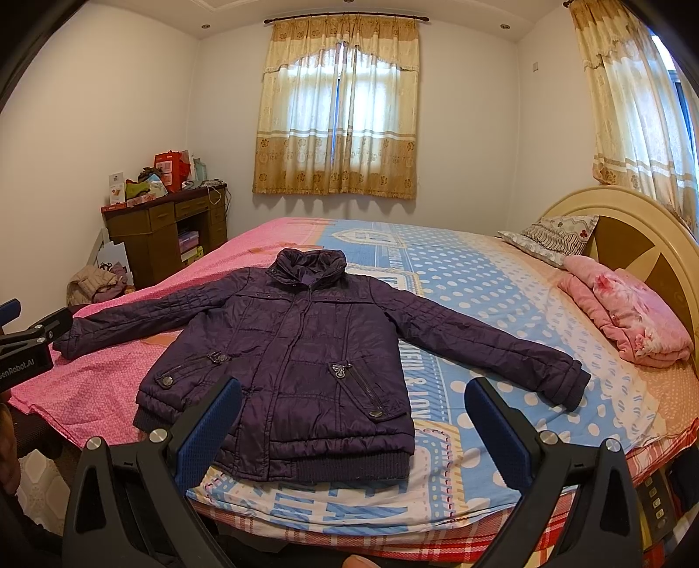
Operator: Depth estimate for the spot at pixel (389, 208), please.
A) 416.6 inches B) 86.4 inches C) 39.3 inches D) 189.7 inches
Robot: B)
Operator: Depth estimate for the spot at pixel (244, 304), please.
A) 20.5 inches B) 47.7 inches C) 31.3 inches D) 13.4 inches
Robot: A)
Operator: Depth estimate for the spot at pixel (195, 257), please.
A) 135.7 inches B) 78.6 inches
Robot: B)
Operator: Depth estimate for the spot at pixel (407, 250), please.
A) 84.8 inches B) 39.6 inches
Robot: B)
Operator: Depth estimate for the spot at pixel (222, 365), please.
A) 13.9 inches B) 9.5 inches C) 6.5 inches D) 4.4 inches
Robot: A)
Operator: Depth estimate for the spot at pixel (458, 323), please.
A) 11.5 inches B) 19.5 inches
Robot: B)
